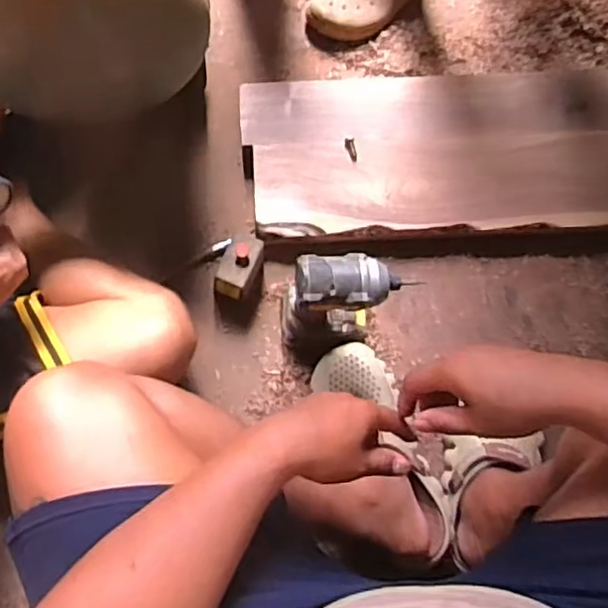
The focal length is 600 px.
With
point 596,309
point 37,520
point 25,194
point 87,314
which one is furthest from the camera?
point 596,309

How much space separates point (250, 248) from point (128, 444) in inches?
14.49

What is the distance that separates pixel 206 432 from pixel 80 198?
0.49m

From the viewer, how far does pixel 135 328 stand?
2.315ft

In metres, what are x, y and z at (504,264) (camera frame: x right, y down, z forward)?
(0.301, -0.066, 0.970)

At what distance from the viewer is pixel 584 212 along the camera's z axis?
95.4 cm

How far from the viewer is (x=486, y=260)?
97.0cm

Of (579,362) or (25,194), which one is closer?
(579,362)

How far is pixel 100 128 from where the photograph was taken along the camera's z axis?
868mm

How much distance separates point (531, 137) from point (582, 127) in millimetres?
77

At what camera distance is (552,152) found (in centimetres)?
95.9

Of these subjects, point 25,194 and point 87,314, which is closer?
point 87,314

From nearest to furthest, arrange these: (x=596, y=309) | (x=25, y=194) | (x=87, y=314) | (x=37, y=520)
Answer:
(x=37, y=520) → (x=87, y=314) → (x=25, y=194) → (x=596, y=309)

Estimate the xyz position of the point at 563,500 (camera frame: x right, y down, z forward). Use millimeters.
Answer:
(208, 156, 550)

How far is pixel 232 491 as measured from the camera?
0.47 m

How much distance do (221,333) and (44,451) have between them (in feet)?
1.29

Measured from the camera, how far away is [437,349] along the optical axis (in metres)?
0.91

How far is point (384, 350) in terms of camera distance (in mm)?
910

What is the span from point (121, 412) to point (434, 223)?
571mm

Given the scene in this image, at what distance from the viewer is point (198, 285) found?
2.975 ft

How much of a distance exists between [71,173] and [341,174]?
418 millimetres

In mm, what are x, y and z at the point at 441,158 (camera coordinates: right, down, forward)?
(209, -228, 942)
